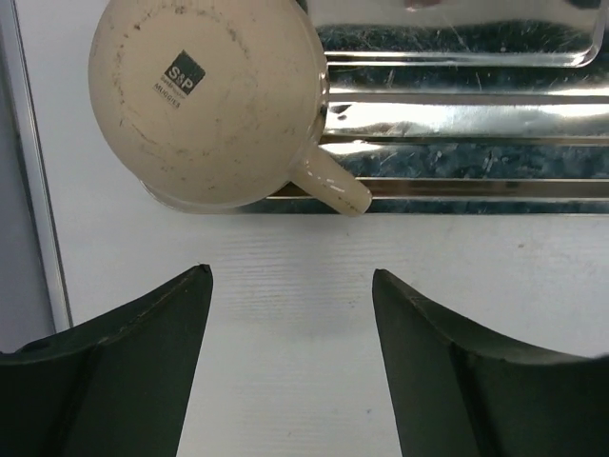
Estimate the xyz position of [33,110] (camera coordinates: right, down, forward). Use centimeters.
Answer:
(-16.3, -7.4, 22.2)

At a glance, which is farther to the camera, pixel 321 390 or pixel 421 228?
pixel 321 390

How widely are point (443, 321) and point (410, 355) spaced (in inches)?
0.51

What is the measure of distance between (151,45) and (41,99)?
5.49 inches

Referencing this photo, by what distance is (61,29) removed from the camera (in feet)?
0.69

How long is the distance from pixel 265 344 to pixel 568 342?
20.5 cm

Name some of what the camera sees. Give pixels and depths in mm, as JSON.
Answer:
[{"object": "cream mug", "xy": [209, 100], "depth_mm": 132}, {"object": "metal tray", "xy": [457, 114], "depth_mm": 217}]

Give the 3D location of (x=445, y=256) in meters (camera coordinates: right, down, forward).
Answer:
(0.090, 0.015, 0.239)

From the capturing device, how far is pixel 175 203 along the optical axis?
0.756 ft

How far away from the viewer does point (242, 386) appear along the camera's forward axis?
26.2 cm

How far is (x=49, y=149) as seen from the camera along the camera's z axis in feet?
0.74

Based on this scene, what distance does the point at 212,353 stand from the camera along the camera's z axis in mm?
256

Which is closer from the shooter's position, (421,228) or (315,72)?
(315,72)

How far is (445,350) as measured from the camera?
0.237 feet

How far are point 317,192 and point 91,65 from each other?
0.10 meters

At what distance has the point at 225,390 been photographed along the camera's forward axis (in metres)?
0.26

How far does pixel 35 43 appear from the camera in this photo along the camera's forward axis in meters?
0.21

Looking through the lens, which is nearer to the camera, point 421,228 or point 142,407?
point 142,407
